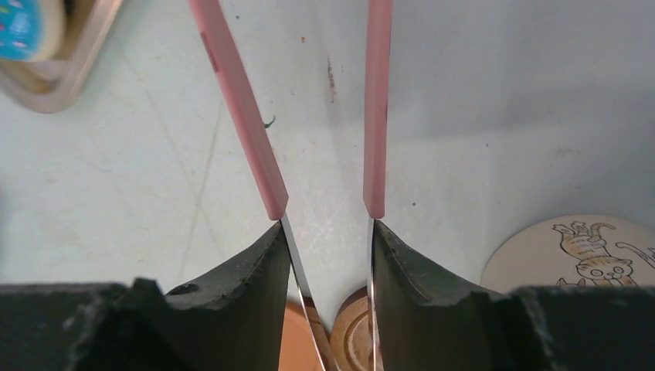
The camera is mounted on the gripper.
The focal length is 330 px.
Please tell me whether the spot at <174, 72> or the spot at <463, 22> is farther from the camera. -> The spot at <174, 72>
Please tell me whether the spot at <86, 65> or the spot at <496, 102> is farther from the camera. -> The spot at <86, 65>
Straight-line distance, the spot at <98, 105> to the spot at <318, 345>? -> 226 mm
Compute the depth of the spot at <98, 105> in camera coordinates. -> 216 mm
At what distance from the camera does the spot at <318, 345> appear? -> 247 mm
Find the distance between the spot at <463, 22> and the spot at <496, 102>. -> 42 mm
what is distance of the spot at <143, 161> to the camera -> 225 mm
